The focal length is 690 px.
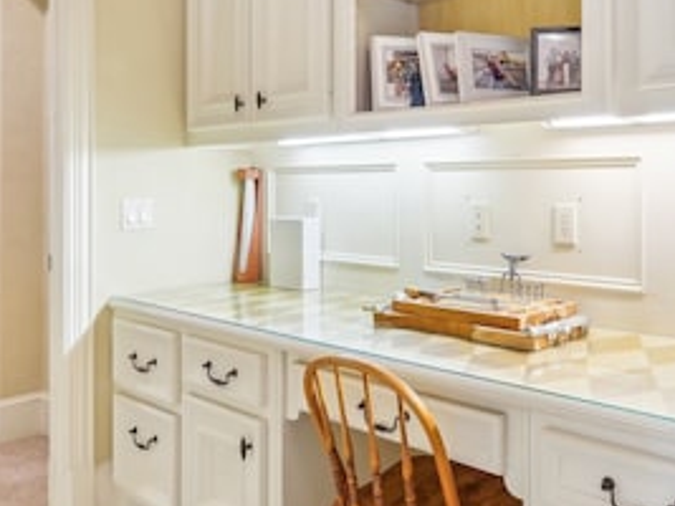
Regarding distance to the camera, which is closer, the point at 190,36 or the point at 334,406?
the point at 334,406

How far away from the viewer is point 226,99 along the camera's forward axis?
2492 mm

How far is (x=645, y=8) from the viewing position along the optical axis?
131cm

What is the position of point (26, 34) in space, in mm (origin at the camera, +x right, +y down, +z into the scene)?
(-1449, -1066, 3551)

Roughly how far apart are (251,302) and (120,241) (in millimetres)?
580

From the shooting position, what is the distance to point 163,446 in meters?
2.37

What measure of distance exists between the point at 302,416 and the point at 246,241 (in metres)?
1.00

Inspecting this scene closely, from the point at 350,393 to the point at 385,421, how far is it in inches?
5.4

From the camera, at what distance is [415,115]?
5.94ft

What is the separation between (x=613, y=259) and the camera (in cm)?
174

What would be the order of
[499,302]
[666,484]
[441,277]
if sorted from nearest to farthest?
1. [666,484]
2. [499,302]
3. [441,277]

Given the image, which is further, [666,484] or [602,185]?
[602,185]

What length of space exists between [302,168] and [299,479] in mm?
1131

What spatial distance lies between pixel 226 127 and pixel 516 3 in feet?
3.64

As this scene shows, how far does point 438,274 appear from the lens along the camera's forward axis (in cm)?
219

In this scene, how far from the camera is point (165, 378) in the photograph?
235 centimetres

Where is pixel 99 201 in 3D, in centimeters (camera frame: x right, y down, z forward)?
(-79, -19, 257)

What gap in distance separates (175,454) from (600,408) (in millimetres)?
1496

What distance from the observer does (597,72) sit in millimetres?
1396

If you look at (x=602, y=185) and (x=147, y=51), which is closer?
(x=602, y=185)

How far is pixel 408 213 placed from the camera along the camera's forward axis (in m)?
2.26

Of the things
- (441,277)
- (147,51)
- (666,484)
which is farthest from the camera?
(147,51)

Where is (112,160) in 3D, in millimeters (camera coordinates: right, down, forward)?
(-761, -337, 2589)
